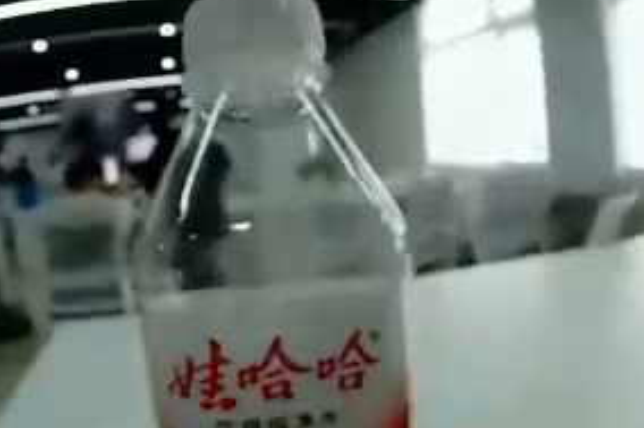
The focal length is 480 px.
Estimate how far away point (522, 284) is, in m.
0.994
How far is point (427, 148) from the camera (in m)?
4.511
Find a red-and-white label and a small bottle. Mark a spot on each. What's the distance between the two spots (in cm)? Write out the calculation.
Red-and-white label: pixel (280, 383), depth: about 7.5 cm
Small bottle: pixel (268, 247), depth: about 7.9 cm
Gap in the image plane: about 2.2 cm
Depth gap = 7.9 - 7.5 = 0.4 cm
Straight-line distance = sqrt(gap in the image plane^2 + depth gap^2) = sqrt(2.2^2 + 0.4^2) = 2.2 cm
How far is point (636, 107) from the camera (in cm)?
220.6
